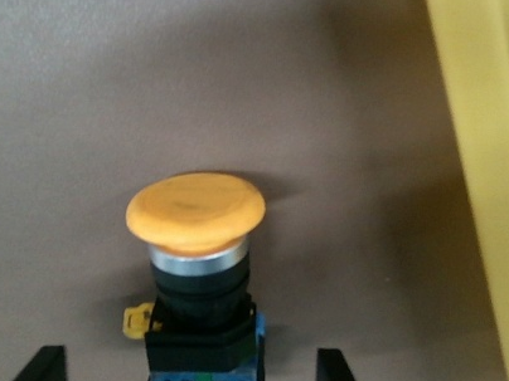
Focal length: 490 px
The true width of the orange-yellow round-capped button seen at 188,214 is 3.9 centimetres.
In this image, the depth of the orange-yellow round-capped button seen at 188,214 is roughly 13.5 centimetres.
